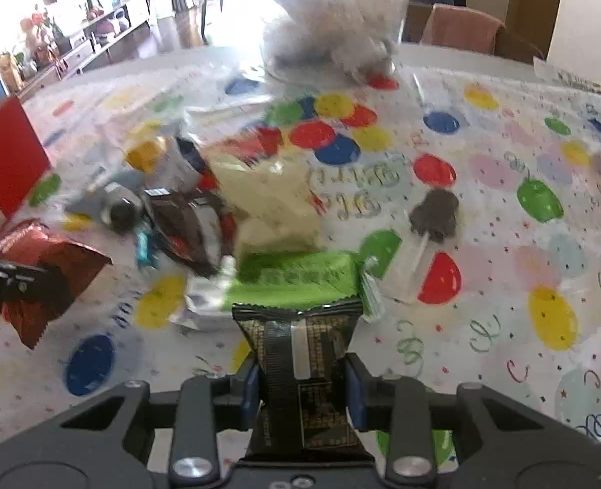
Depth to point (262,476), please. 5.3 centimeters.
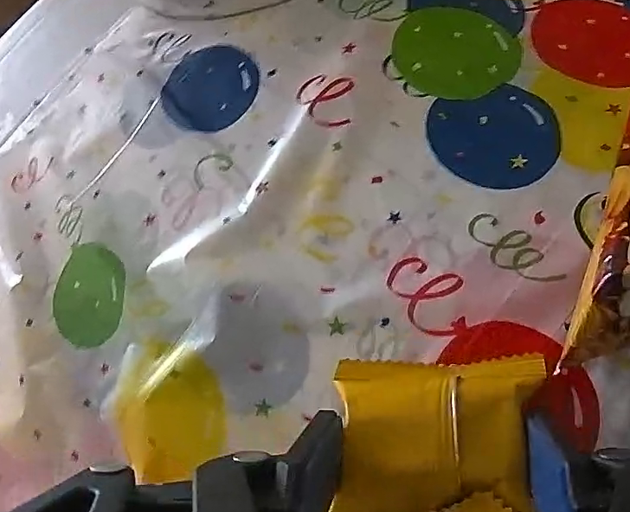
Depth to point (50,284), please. 24.9 centimeters.
